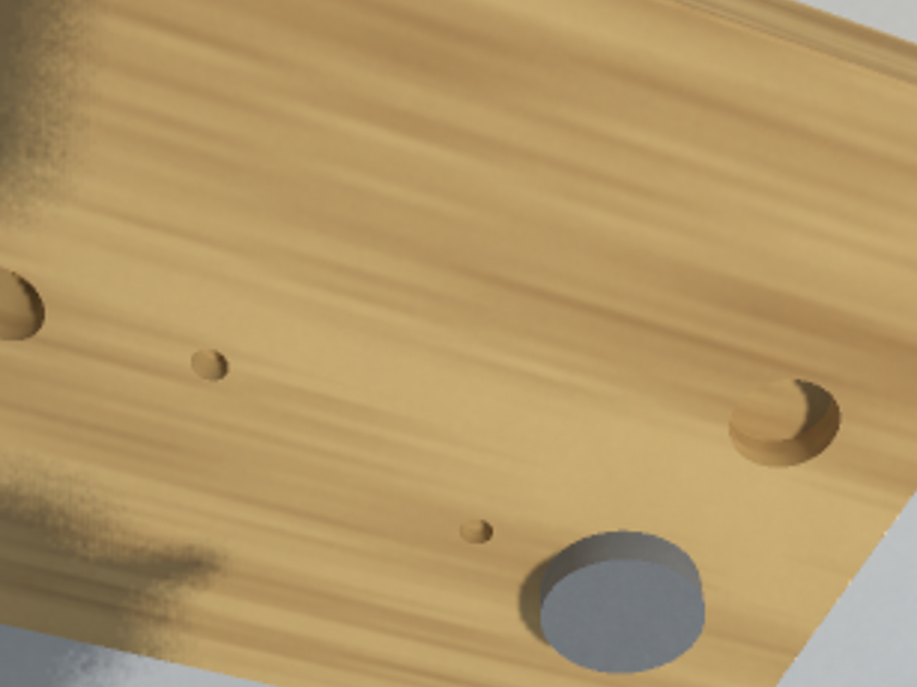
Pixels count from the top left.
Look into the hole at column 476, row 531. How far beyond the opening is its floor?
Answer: Approximately 0.3 cm.
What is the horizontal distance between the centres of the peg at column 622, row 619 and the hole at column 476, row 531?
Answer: Approximately 2.6 cm.
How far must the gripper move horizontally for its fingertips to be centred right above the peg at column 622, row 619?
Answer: Approximately 4.8 cm.
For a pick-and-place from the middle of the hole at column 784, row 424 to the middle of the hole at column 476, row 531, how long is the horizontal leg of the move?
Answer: Approximately 4.9 cm.
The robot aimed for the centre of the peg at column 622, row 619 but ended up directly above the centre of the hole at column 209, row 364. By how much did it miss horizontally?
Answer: Approximately 7.2 cm.
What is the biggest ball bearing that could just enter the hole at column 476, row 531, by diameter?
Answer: Approximately 0.5 cm.
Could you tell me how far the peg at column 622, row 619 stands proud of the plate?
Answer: Approximately 0.6 cm.
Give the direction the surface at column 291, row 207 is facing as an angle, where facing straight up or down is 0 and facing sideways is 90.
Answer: Approximately 0°.
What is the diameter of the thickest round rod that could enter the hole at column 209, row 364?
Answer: Approximately 0.5 cm.
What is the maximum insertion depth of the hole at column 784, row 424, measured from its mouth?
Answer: Approximately 0.6 cm.
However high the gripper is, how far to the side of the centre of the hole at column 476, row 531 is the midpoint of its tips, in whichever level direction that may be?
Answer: Approximately 3.4 cm.
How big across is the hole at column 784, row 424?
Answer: Approximately 1.6 cm.
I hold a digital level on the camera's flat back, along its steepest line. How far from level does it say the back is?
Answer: Approximately 33°.
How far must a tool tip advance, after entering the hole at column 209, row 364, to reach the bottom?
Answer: Approximately 0.5 cm.
